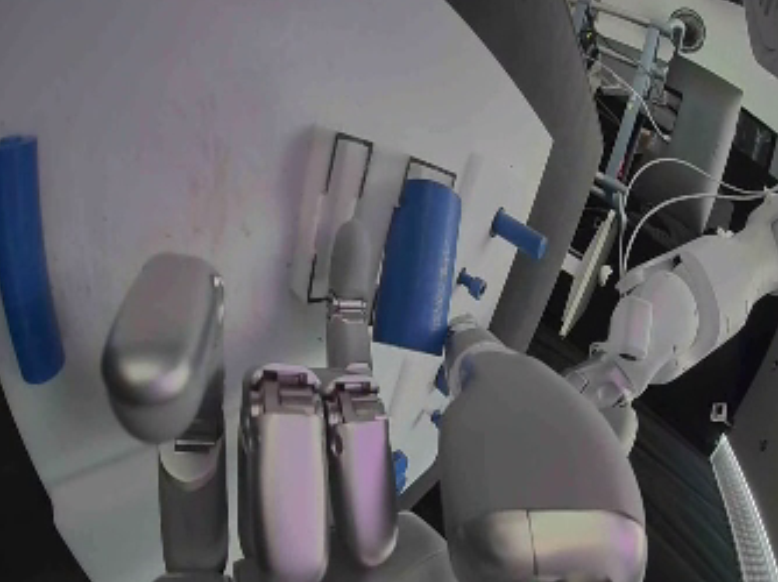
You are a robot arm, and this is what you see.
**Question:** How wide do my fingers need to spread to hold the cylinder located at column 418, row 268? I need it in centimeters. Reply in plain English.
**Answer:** 2.9 centimetres wide.

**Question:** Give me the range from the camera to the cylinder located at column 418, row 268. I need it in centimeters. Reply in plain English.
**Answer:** I'd estimate 12.8 centimetres.

